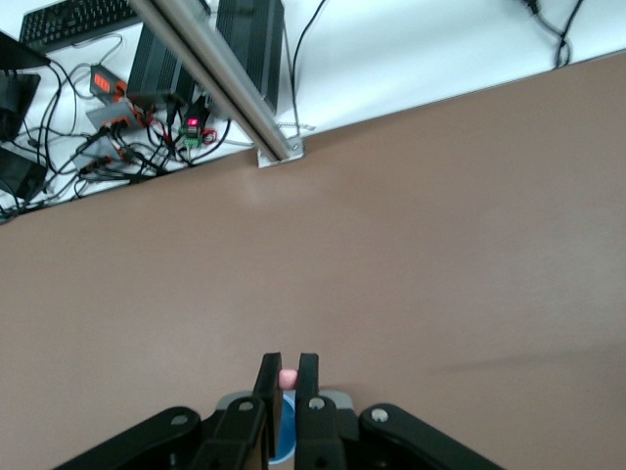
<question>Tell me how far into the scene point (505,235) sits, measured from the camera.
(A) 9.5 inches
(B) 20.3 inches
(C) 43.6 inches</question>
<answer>B</answer>
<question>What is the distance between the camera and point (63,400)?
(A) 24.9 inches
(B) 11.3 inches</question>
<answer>A</answer>
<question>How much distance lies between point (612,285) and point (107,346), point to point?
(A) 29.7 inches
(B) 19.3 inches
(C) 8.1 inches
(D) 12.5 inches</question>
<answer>A</answer>
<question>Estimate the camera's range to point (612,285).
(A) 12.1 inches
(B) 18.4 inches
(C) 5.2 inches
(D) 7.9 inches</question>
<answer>B</answer>
